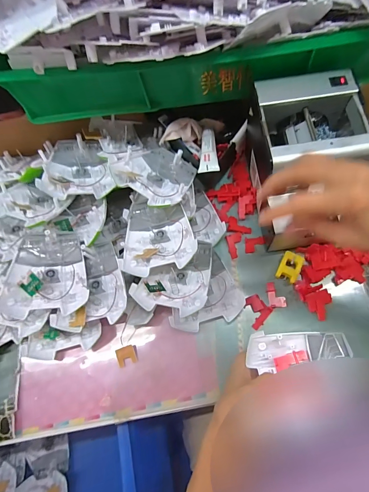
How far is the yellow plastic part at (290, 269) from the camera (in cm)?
41.4
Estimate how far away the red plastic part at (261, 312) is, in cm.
40.7
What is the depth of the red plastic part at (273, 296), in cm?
41.4
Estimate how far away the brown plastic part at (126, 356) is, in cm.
39.1
